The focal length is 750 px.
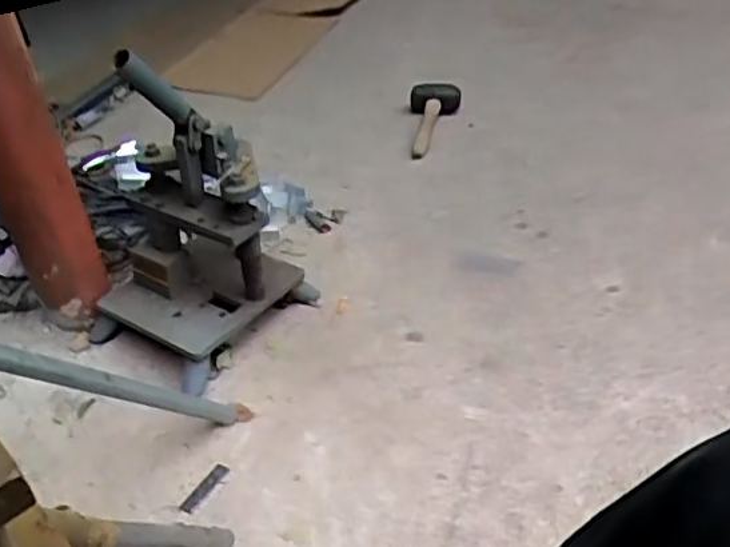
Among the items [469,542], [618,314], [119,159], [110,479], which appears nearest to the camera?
[469,542]

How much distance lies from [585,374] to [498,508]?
0.831 ft

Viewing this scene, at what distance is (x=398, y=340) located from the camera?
1081mm

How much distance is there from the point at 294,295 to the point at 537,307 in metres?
0.360

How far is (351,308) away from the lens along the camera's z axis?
116.0 cm

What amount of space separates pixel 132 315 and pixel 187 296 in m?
0.081

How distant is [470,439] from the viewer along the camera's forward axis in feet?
3.018

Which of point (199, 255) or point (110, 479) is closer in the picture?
point (110, 479)

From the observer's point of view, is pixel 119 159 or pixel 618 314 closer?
pixel 618 314

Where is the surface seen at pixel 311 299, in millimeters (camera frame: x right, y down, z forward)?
(-81, 39, 1138)

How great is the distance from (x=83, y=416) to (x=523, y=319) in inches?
24.70

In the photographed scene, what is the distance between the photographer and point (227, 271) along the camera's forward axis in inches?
44.52

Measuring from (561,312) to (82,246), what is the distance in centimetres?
69.3

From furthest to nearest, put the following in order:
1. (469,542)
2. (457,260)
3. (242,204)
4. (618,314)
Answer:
(457,260), (618,314), (242,204), (469,542)

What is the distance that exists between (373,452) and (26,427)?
470 millimetres

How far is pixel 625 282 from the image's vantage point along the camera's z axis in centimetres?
115.1

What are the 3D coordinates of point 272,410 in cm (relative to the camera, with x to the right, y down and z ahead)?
(-12.1, 17.9, 98.2)

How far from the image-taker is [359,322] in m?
1.135

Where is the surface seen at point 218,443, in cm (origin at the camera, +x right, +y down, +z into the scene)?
(-18.6, 21.6, 94.9)

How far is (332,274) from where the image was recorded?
3.919 ft

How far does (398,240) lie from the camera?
130.1cm

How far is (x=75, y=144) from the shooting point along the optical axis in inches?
66.53

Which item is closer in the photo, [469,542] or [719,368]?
[469,542]
